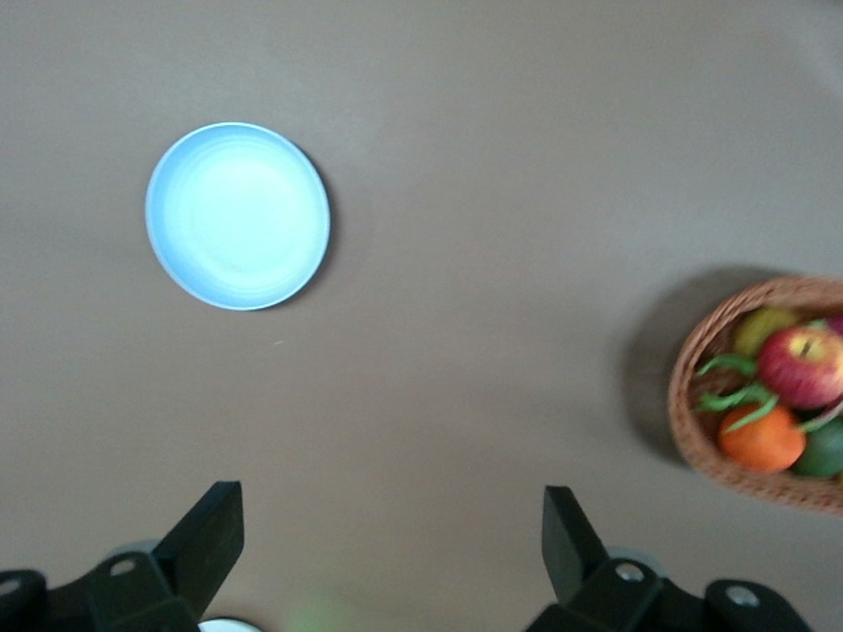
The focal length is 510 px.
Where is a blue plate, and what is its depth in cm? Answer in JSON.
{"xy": [236, 215], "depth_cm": 56.1}
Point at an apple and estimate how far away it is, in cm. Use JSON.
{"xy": [805, 365], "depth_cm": 45.3}
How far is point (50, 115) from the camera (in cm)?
55.4
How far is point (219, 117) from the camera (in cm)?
54.8
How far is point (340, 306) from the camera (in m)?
0.581
